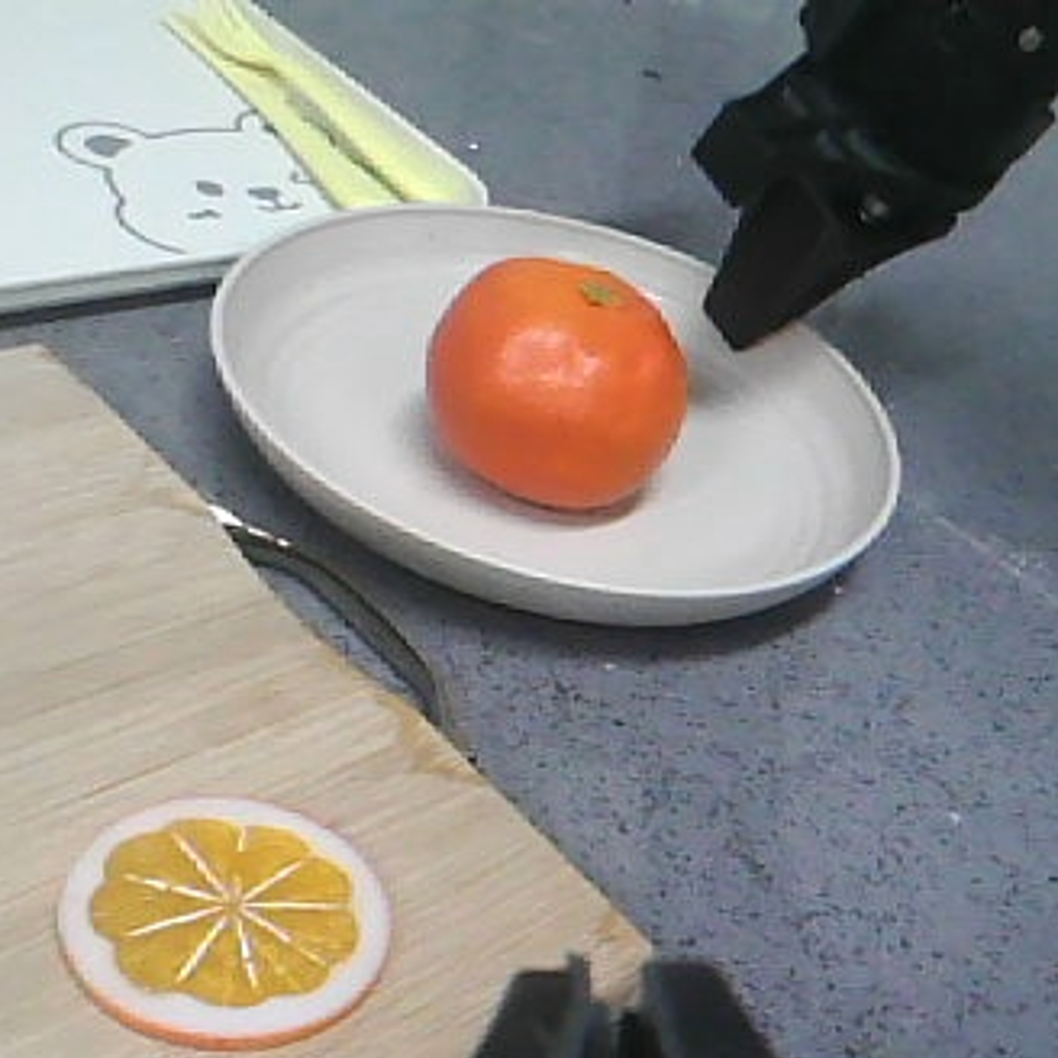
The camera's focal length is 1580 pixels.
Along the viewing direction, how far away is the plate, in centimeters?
46.9

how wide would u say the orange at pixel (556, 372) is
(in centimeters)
7.1

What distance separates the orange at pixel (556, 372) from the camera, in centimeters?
40.3

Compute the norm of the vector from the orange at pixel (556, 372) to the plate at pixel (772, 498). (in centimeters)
9.3

